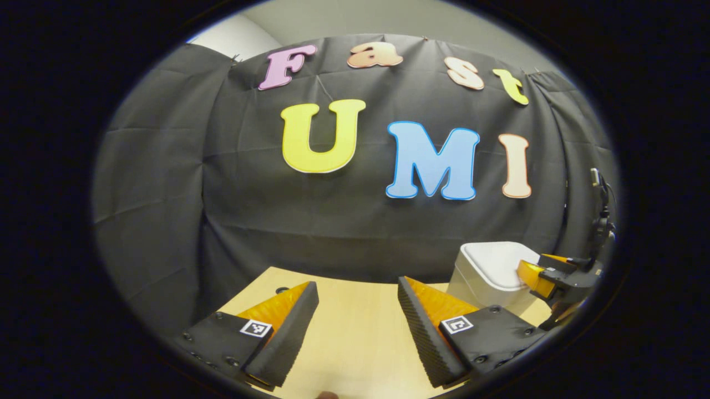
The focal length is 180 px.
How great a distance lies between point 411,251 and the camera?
716 millimetres

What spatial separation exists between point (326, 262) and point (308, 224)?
216mm

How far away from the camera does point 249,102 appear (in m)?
0.704

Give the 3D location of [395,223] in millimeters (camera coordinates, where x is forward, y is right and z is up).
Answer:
(711, 174, -94)

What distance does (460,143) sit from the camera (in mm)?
632

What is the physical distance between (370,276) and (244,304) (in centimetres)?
55.6

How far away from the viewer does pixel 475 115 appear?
596mm

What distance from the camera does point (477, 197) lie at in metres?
0.649

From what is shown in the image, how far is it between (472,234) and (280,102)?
3.801 feet

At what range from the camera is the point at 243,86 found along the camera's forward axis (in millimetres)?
690

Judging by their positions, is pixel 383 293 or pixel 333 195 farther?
pixel 333 195

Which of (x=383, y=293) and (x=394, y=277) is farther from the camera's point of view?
(x=394, y=277)

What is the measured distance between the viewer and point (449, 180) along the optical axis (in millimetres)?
661

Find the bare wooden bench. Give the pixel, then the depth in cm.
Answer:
(355, 332), 39.3 cm

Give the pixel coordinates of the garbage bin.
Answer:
[487, 272]

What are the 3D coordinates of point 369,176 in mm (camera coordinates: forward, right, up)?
(703, 63, 123)

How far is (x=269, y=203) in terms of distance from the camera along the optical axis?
29.39 inches

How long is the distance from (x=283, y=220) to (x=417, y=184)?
0.604 meters

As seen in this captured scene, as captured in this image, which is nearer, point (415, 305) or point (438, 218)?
point (415, 305)
